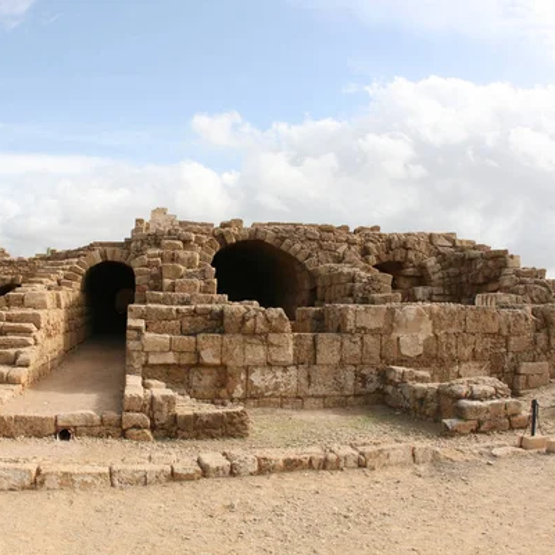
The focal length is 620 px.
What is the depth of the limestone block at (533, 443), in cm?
662.1
